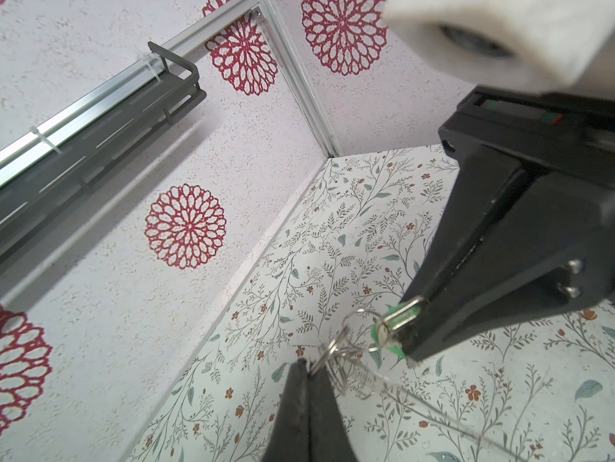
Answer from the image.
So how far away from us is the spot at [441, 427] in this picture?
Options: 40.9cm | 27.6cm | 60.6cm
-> 27.6cm
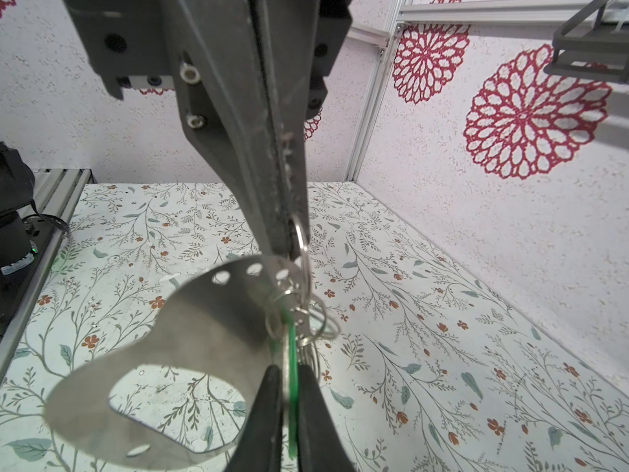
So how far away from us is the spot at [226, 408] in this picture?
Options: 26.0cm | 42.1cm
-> 26.0cm
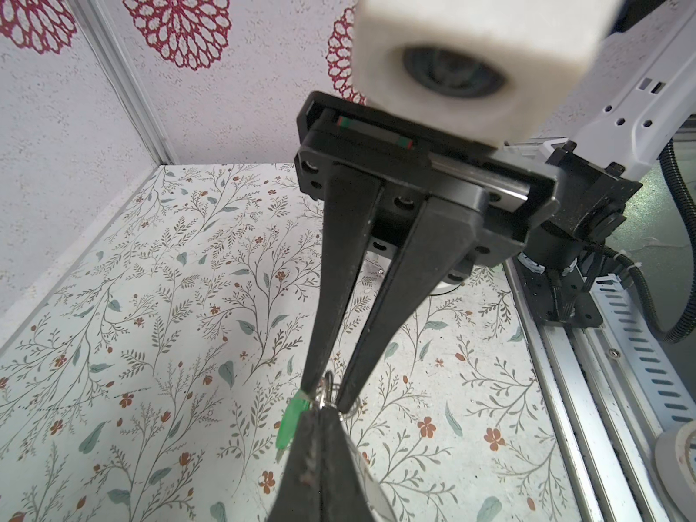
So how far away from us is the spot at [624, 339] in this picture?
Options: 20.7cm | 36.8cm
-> 36.8cm
